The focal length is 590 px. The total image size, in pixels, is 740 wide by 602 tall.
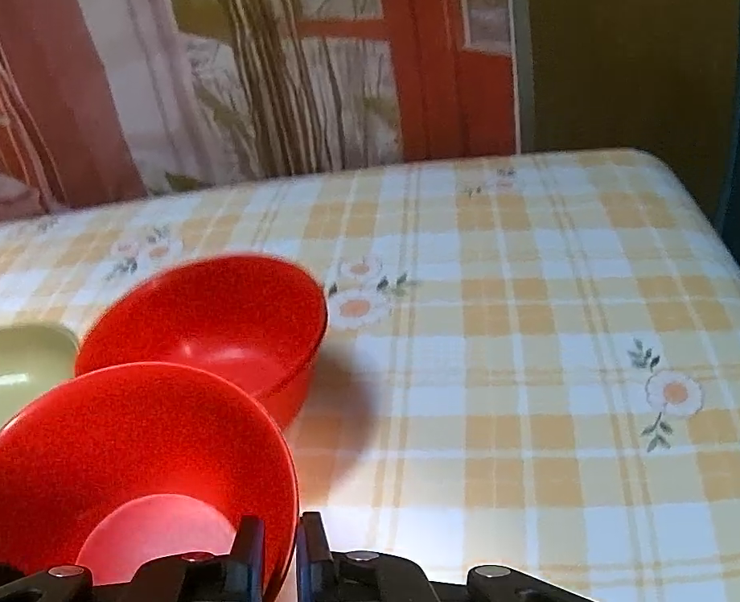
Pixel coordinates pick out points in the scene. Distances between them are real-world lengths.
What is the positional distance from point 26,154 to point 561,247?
1.850 ft

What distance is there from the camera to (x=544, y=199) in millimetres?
412

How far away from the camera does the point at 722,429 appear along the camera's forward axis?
0.23m

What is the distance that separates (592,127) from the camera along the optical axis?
50.8cm

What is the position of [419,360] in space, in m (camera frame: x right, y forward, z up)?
(0.024, 0.296, -0.029)

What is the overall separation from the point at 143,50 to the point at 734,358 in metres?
0.53

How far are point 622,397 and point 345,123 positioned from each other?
36.3 centimetres

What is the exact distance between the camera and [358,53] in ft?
1.60

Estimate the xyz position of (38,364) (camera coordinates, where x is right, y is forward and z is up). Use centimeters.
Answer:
(-19.2, 31.3, -3.3)

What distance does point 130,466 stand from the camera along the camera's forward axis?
0.19 m

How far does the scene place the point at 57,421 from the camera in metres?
0.17

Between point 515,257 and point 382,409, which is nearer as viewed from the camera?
point 382,409

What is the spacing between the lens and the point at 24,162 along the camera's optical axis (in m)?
0.60

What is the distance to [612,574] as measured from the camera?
19.3 cm

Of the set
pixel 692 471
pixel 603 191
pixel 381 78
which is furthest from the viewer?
pixel 381 78

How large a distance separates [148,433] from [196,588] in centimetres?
10.7

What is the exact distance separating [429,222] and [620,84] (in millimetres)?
250

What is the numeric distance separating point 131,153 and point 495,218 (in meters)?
0.39

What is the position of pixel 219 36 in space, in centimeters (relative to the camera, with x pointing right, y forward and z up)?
(-12.6, 49.6, 24.2)

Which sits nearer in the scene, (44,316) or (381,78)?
(44,316)

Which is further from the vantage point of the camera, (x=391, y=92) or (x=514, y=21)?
(x=391, y=92)

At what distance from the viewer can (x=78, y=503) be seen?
0.18m

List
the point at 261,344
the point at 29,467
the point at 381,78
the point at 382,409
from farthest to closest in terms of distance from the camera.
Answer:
the point at 381,78 → the point at 261,344 → the point at 382,409 → the point at 29,467
